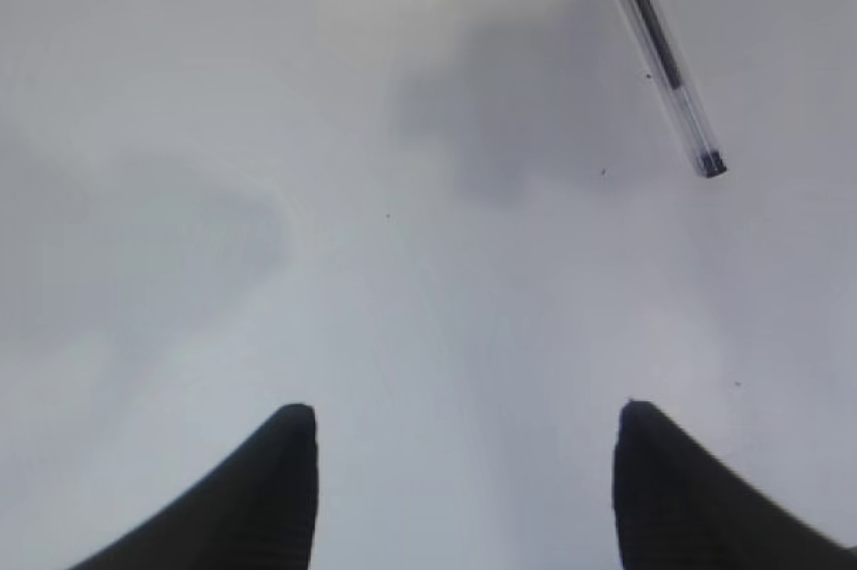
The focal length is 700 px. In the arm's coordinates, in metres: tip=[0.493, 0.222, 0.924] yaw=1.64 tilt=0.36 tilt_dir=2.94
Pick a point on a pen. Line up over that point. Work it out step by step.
Pen: pixel (654, 30)
Spot straight below the gripper: (422, 344)
Offset right in the picture ≈ 0.086 m
Offset up in the picture ≈ 0.119 m
Picture right, in the arm's axes = (cos(yaw), sin(yaw)) = (cos(1.64), sin(1.64)) = (-0.069, 0.998)
Picture up, in the arm's axes = (-sin(yaw), cos(yaw)) = (-0.998, -0.069)
Move = offset right × picture right + offset up × picture up = 0.086 × (-0.069, 0.998) + 0.119 × (-0.998, -0.069) = (-0.125, 0.078) m
Goal = tip + move = (0.493, 0.222) + (-0.125, 0.078) = (0.368, 0.300) m
Length of the move = √((-0.125)² + 0.078²) = 0.147 m
Lined up before the move (within 0.02 m)? 0.147 ≥ 0.02, so no
